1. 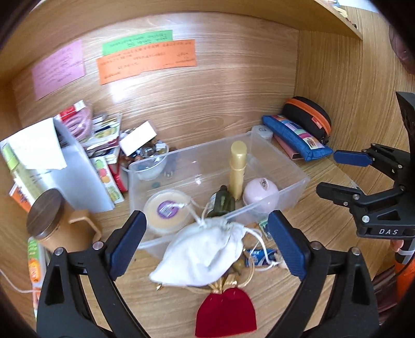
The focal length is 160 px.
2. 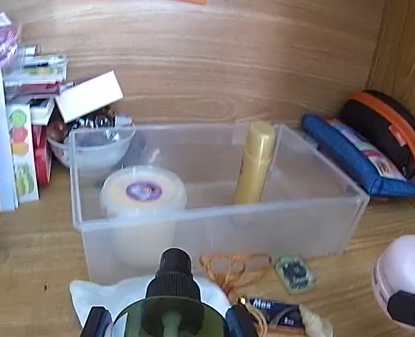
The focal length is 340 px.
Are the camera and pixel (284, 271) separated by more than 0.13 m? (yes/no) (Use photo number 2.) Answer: yes
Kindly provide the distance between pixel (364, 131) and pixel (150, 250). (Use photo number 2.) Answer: 0.393 m
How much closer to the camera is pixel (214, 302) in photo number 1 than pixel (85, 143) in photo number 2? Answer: 0.198 m
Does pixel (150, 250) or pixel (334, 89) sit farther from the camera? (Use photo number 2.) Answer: pixel (334, 89)
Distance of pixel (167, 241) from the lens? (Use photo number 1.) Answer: 0.156 m
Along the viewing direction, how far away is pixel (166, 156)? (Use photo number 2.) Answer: 0.380 m
